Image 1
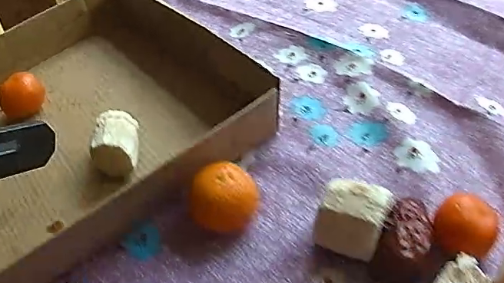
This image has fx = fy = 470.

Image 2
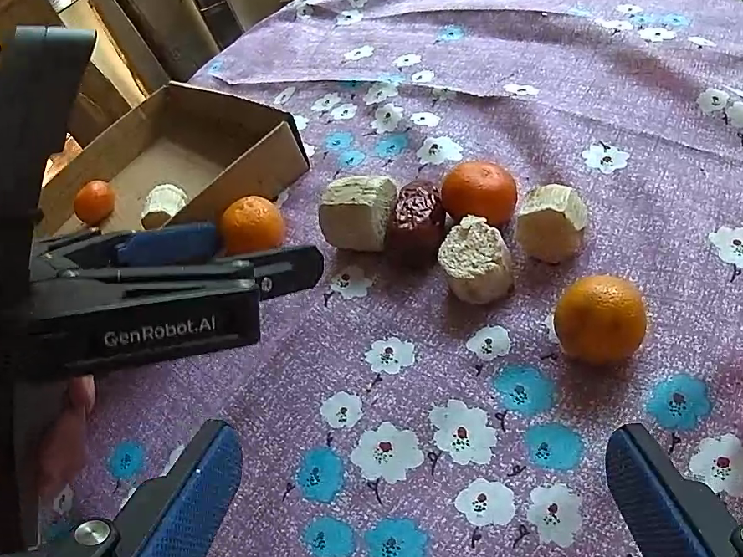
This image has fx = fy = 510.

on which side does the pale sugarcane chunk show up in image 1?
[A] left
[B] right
[B]
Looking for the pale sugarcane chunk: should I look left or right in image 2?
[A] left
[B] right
[B]
